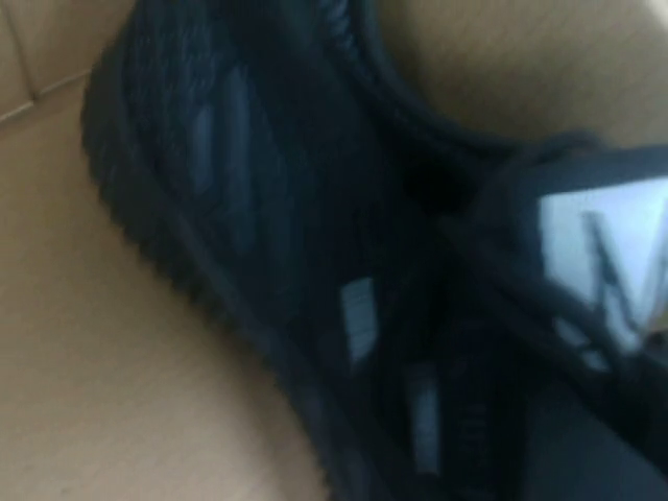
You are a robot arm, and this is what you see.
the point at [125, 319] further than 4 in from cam yep
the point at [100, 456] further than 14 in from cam nope
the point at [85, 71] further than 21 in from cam nope
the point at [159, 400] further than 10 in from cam nope
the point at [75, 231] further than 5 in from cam yep
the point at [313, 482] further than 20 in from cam nope
